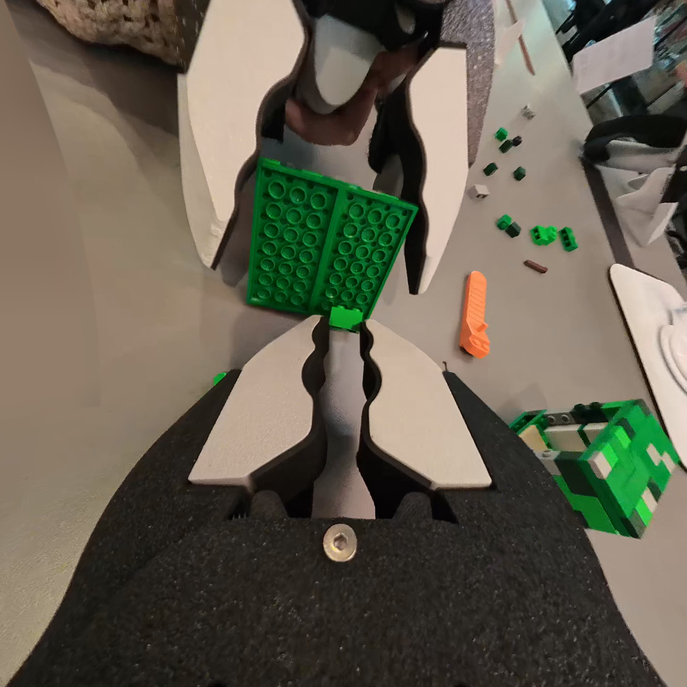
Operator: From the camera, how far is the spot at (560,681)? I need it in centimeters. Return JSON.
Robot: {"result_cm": 3.7}
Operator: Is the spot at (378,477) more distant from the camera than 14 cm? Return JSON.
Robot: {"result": false}
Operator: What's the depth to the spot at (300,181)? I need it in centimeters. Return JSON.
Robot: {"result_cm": 10.9}
